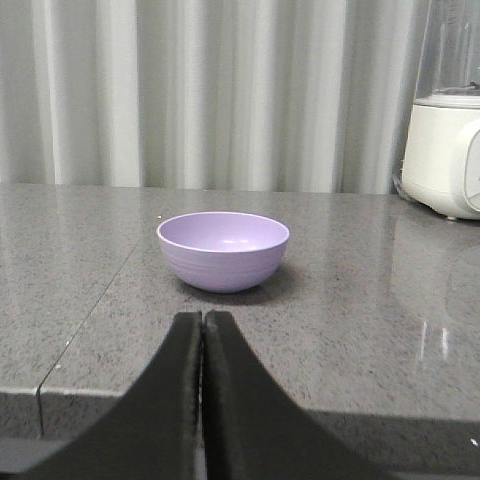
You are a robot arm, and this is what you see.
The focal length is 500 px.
What is the depth gap between the gripper fingertips and the lavender bowl seen at (221, 252), along the approach direction only? I need it in centimeters. Roughly is fine. Reply in plain English.
About 29 centimeters, forward only.
For the next grasp on the lavender bowl seen at (221, 252), shift left or shift right? Reply in plain English.
Right.
